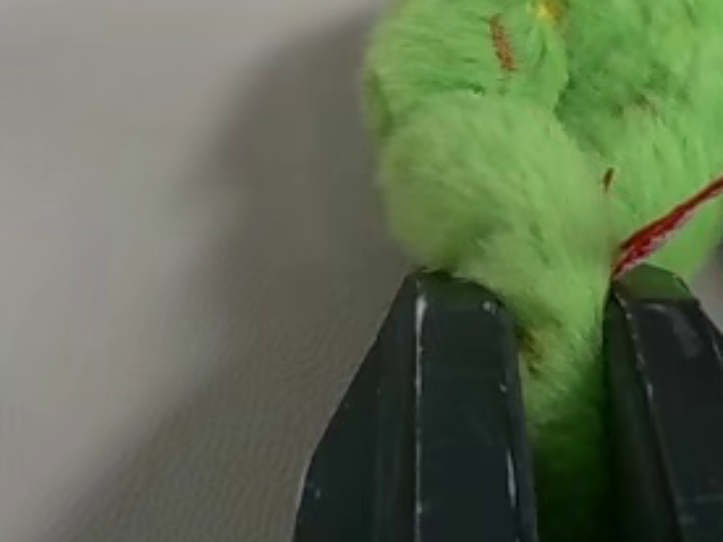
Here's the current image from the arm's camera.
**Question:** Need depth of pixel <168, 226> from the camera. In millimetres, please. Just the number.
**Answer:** 118

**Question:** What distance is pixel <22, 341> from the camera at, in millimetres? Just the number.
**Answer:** 111

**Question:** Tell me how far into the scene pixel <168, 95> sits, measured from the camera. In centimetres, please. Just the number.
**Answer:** 12.5

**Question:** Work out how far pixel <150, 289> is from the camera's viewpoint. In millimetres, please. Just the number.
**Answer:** 114

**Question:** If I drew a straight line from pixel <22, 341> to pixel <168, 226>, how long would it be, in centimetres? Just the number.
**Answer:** 2.0

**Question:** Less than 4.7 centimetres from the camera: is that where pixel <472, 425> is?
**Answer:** No.

